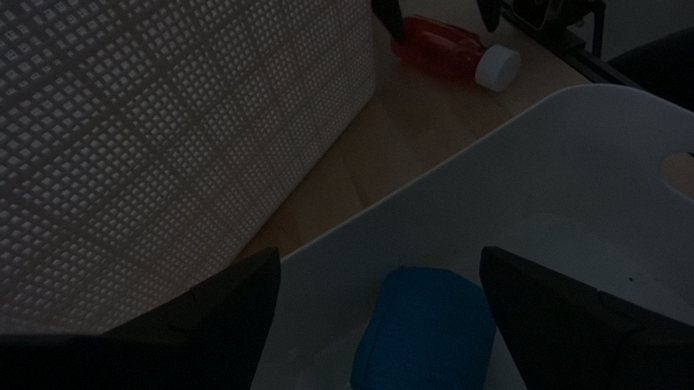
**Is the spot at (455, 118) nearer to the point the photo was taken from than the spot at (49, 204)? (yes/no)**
No.

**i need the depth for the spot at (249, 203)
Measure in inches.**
It's 8.3 in away.

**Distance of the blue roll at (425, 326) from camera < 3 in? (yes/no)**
No.

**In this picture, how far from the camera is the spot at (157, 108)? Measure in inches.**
Its depth is about 5.6 in.

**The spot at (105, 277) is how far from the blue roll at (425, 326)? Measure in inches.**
Somewhere around 5.4 in.

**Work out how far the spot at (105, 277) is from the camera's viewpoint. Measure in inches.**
Estimated at 5.9 in.

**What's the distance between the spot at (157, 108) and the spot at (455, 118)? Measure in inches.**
About 7.7 in, straight-line.

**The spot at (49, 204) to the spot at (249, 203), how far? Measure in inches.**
approx 3.9 in

